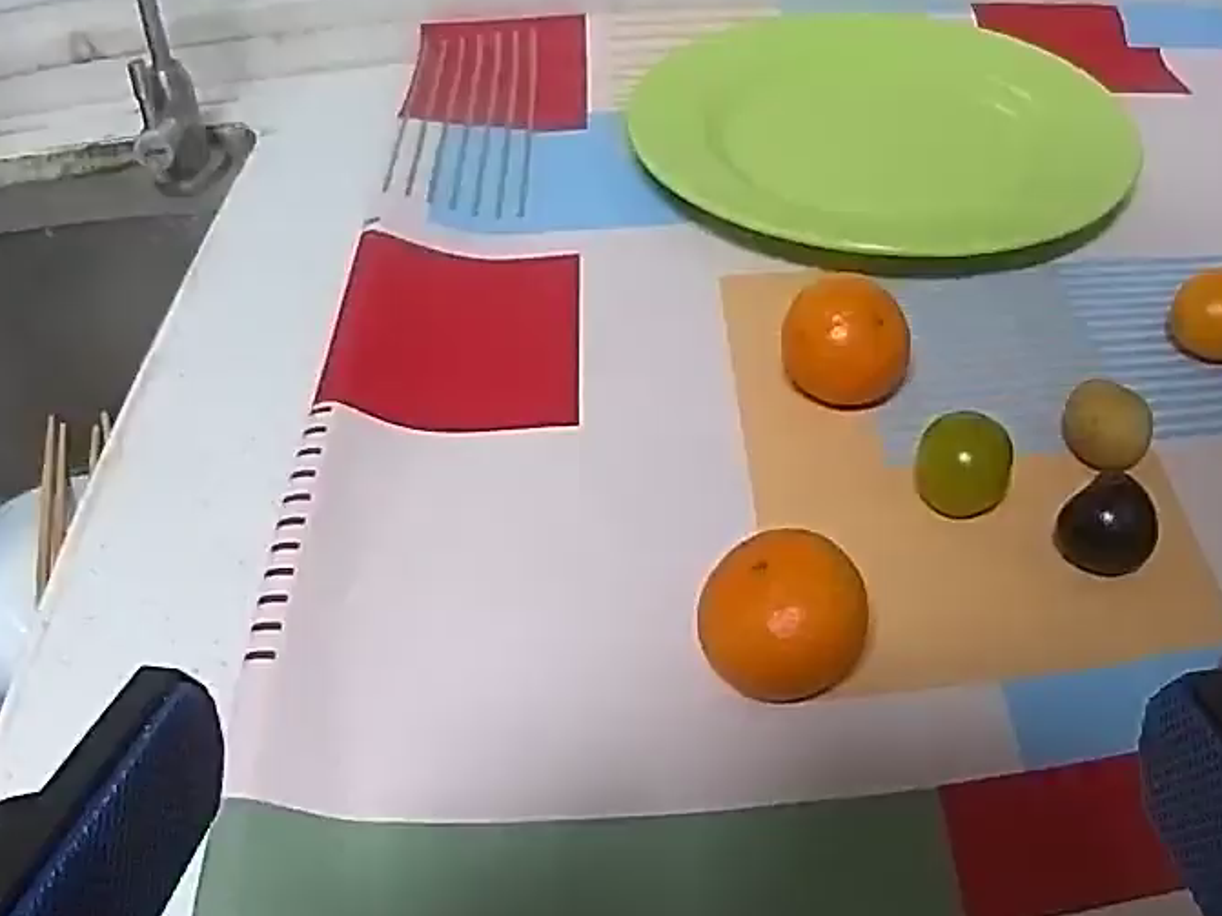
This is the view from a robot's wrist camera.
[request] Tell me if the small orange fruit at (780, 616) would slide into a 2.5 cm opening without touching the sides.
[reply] No.
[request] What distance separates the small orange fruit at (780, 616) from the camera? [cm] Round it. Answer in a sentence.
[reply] The distance from the camera to the small orange fruit at (780, 616) is 25 cm.
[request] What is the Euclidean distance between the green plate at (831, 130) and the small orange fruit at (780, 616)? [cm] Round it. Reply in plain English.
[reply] Straight-line distance, the green plate at (831, 130) to the small orange fruit at (780, 616): 28 cm.
